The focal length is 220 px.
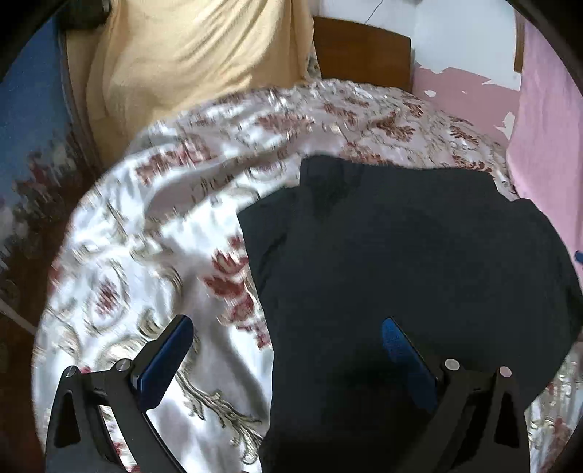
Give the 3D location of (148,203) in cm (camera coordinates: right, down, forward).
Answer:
(-18.3, -6.5, 24.8)

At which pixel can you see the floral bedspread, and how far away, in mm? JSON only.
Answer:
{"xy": [153, 233], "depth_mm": 240}

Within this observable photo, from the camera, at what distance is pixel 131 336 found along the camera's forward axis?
0.500 feet

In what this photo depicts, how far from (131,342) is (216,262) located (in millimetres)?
124

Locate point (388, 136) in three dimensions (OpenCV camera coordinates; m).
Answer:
(0.270, -0.313, 0.505)

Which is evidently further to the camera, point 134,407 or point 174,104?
point 174,104

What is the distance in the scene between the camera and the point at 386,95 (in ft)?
3.098

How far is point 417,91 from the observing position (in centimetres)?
108.8

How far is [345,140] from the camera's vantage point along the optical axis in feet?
1.469

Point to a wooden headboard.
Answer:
(361, 55)

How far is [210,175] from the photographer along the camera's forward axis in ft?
0.972

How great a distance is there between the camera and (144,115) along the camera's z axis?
0.647 m

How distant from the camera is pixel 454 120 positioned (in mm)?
714

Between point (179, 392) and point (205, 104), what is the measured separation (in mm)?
723

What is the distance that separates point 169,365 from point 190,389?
86mm

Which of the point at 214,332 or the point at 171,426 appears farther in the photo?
the point at 214,332

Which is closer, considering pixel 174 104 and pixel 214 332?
pixel 214 332

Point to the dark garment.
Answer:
(401,262)

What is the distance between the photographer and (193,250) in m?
0.238

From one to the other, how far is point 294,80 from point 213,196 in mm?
1151
